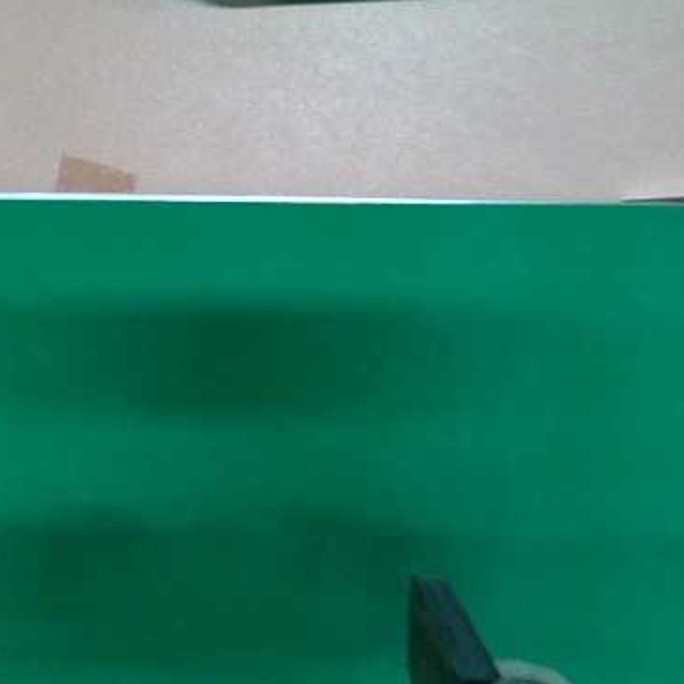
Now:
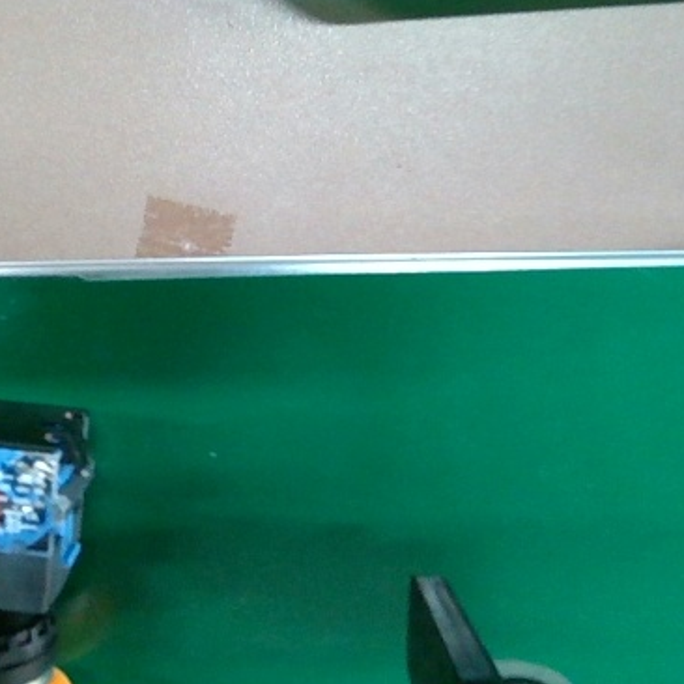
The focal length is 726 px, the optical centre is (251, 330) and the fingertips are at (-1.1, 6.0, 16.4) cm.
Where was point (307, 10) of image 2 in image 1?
out of view
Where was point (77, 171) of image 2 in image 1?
[1, 130]
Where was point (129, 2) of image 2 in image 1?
out of view
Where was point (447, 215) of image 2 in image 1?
[326, 180]
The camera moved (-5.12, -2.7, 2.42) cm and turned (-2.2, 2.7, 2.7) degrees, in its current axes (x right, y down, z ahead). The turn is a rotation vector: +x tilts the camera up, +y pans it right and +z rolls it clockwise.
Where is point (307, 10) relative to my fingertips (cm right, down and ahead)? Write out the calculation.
In image 1: out of view, so can't triangulate
Depth by eye ~ 22.0 cm
Right of the camera = (x - centre x) * depth / focal length = (307 - 251) * 22.0 / 726 = 1.7 cm
Down from the camera = (y - centre y) * depth / focal length = (10 - 330) * 22.0 / 726 = -9.7 cm
From the fingertips = (right, down, depth) - fingertips = (1.7, -9.7, 22.0) - (-1.1, 6.0, 16.4) = (2.8, -15.7, 5.6) cm
Between the fingers? no
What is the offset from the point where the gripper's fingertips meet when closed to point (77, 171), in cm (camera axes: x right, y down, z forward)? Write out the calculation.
In image 1: (1, 130)
Lens distortion: small
With the camera's turn undone = (1, 130) rotated by (2.2, -2.7, -2.7) degrees = (-51, 109)
Disparity in x = -51 - 77 = -128 px
Pixels from centre = -51 - 251 = -302 px
Depth = (focal length * move right - pixels from centre * move ahead) / disparity = (726 * (-5.12) - (-302) * 2.42) / (-128) = (-3717.12 - (-730.84)) / (-128) = -2986.28 / (-128) = 23.3 cm
Right of the camera = (x - centre x) * depth / focal length = (77 - 251) * 23.3 / 726 = -5.6 cm
Down from the camera = (y - centre y) * depth / focal length = (171 - 330) * 23.3 / 726 = -5.1 cm
From the fingertips = (right, down, depth) - fingertips = (-5.6, -5.1, 23.3) - (-1.1, 6.0, 16.4) = (-4.5, -11.1, 6.9) cm
Between the fingers? no
